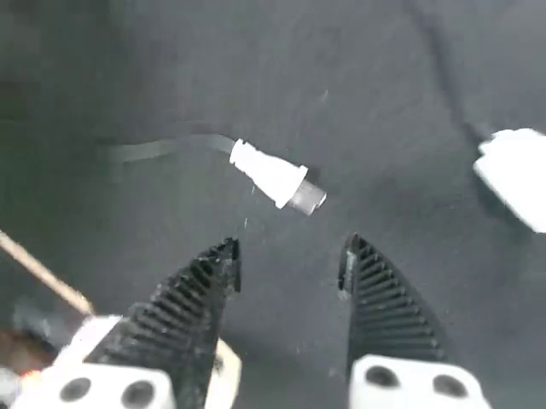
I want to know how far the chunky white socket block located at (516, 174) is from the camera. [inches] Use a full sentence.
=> The z-distance from the camera to the chunky white socket block located at (516, 174) is 7.7 inches.
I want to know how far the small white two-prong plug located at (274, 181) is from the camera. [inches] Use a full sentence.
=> The z-distance from the camera to the small white two-prong plug located at (274, 181) is 8.3 inches.
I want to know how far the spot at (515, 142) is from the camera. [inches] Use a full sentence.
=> The z-distance from the camera to the spot at (515, 142) is 7.7 inches.
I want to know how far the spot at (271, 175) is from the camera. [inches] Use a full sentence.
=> The z-distance from the camera to the spot at (271, 175) is 8.3 inches.
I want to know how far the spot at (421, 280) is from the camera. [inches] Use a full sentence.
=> The z-distance from the camera to the spot at (421, 280) is 9.4 inches.
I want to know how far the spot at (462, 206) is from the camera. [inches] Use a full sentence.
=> The z-distance from the camera to the spot at (462, 206) is 8.5 inches.
